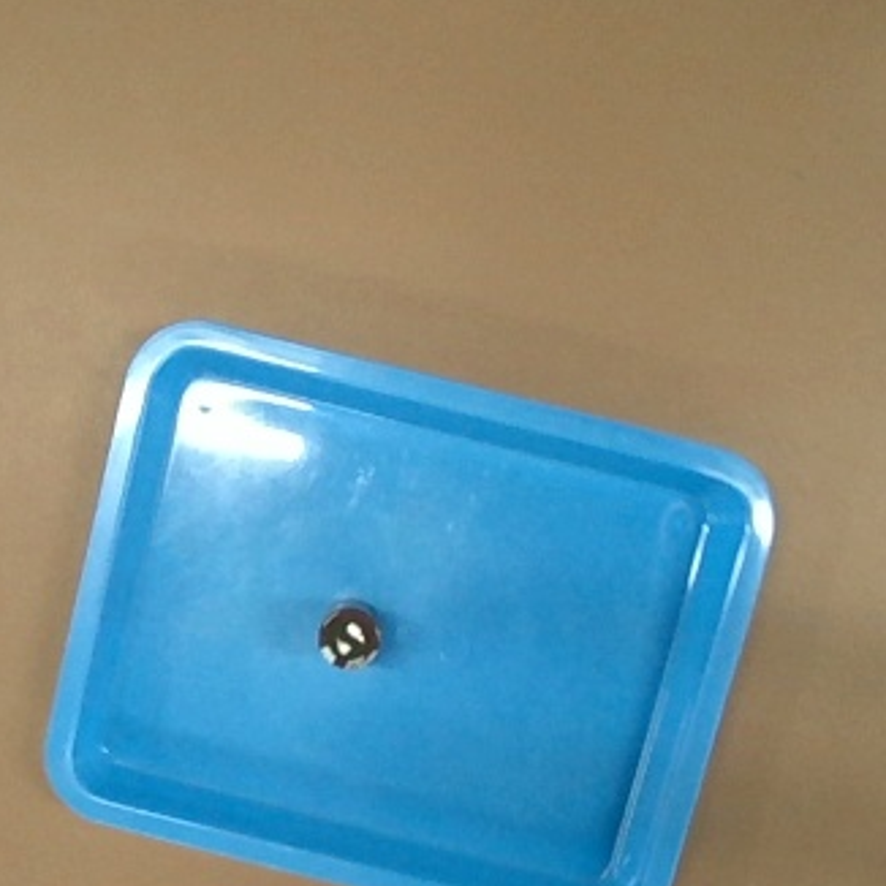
- the blue tray located at (558,563) width estimate: 0.33 meters.
- measured depth of the blue tray located at (558,563): 0.55 meters.
